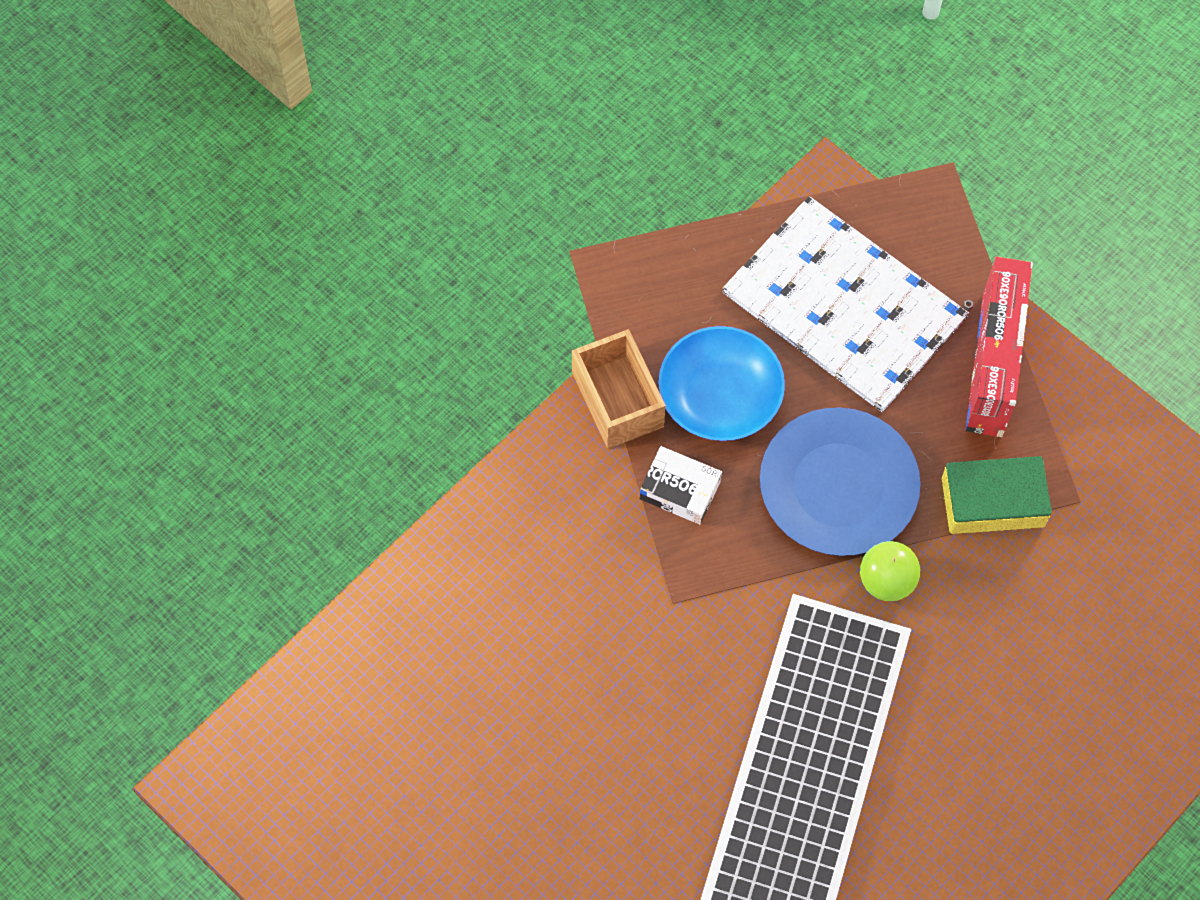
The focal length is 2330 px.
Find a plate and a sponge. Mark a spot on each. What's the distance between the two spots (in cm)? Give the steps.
Plate: at (840, 481), depth ≈ 254.7 cm
Sponge: at (996, 494), depth ≈ 250.3 cm
Gap in the image plane ≈ 16.4 cm
Depth gap = 254.7 - 250.3 = 4.4 cm
Straight-line distance = √(gap in the image plane² + depth gap²) = √(16.4² + 4.4²) = 17.0 cm
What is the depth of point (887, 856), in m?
2.387
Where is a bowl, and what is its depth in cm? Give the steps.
Location: (721, 383)
Opposite edges: (659, 383), (784, 383)
Size in pixels = 784 - 659 = 125 px
True size ≈ 13.8 cm
Depth = focal length · true size / size in pixels = 2330 · 13.8 / 125 = 257.2 cm
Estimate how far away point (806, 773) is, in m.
2.405
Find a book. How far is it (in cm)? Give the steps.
Location: (845, 303)
Opposite edges: (765, 242), (925, 362)
Size in pixels = √((925 - 765)² + (362 - 242)²) = 200 px
True size ≈ 23.1 cm
Depth = focal length · true size / size in pixels = 2330 · 23.1 / 200 = 269.1 cm
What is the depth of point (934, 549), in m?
2.522
